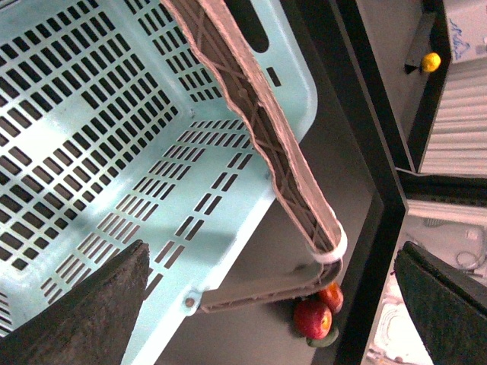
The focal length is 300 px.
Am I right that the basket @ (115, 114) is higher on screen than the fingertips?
Yes.
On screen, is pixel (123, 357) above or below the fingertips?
Below.
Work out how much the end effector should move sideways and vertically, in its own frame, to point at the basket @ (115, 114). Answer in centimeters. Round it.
17 cm left / 4 cm down.
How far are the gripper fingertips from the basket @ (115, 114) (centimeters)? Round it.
About 35 cm.
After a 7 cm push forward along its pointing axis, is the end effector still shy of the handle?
No.
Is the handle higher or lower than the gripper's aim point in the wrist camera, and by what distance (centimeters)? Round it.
2 cm up.
